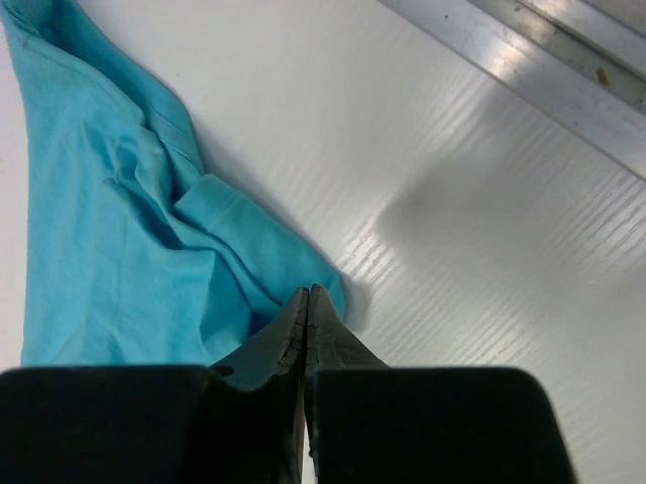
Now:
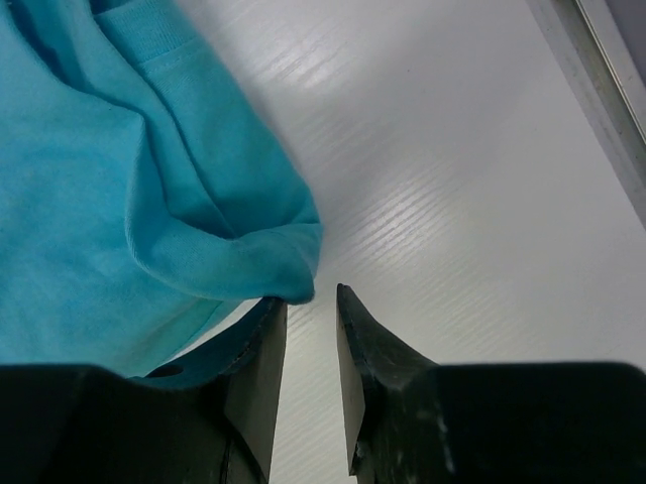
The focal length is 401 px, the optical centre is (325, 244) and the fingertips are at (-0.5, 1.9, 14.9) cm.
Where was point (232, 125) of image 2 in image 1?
[267, 245]
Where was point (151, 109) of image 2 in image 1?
[217, 247]
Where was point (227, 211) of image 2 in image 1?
[282, 303]
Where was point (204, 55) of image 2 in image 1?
[235, 208]
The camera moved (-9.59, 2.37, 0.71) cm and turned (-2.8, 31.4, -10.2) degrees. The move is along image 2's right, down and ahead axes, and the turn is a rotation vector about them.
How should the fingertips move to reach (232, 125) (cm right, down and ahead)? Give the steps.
In image 1: (267, 245)
Lens distortion: small
With the camera's turn undone = (267, 245) rotated by (2.8, -31.4, 10.2) degrees = (-3, 185)
Shift in x = -3 - 232 = -235 px
Pixels from centre = -3 - 325 = -328 px
Depth = (focal length * move right - pixels from centre * move ahead) / shift = (401 * (-9.59) - (-328) * 0.71) / (-235) = (-3845.59 - (-232.88)) / (-235) = -3612.71 / (-235) = 15.4 cm
Right of the camera = (x - centre x) * depth / focal length = (232 - 325) * 15.4 / 401 = -3.6 cm
Down from the camera = (y - centre y) * depth / focal length = (125 - 244) * 15.4 / 401 = -4.6 cm
Offset = (right, down, depth) - fingertips = (-3.6, -4.6, 15.4) - (-0.5, 1.9, 14.9) = (-3.1, -6.5, 0.5) cm
Between the fingers? no
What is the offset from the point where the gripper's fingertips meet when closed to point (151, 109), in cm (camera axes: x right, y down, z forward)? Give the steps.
In image 1: (217, 247)
Lens distortion: small
With the camera's turn undone = (217, 247) rotated by (2.8, -31.4, 10.2) degrees = (-92, 172)
Shift in x = -92 - 151 = -243 px
Pixels from centre = -92 - 325 = -417 px
Depth = (focal length * move right - pixels from centre * move ahead) / shift = (401 * (-9.59) - (-417) * 0.71) / (-243) = (-3845.59 - (-296.07)) / (-243) = -3549.52 / (-243) = 14.6 cm
Right of the camera = (x - centre x) * depth / focal length = (151 - 325) * 14.6 / 401 = -6.3 cm
Down from the camera = (y - centre y) * depth / focal length = (109 - 244) * 14.6 / 401 = -4.9 cm
Offset = (right, down, depth) - fingertips = (-6.3, -4.9, 14.6) - (-0.5, 1.9, 14.9) = (-5.8, -6.8, -0.3) cm
Between the fingers? no
